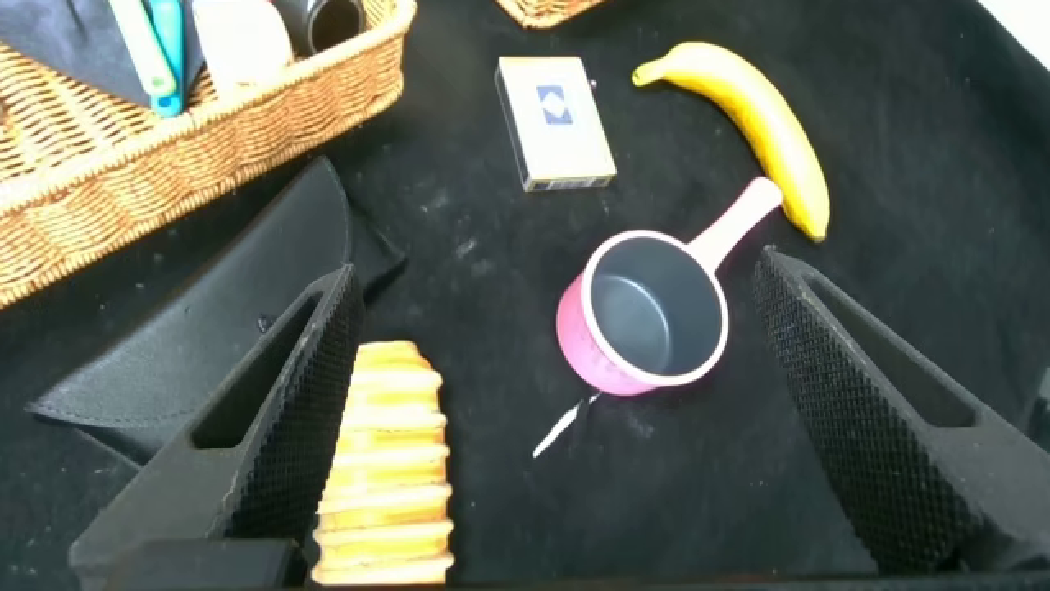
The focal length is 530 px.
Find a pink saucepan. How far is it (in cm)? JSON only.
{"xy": [643, 312], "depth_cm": 33.9}
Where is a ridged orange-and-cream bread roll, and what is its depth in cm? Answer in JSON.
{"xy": [384, 524], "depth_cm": 22.9}
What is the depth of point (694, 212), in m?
0.380
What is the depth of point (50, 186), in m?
0.218
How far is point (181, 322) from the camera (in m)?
0.233
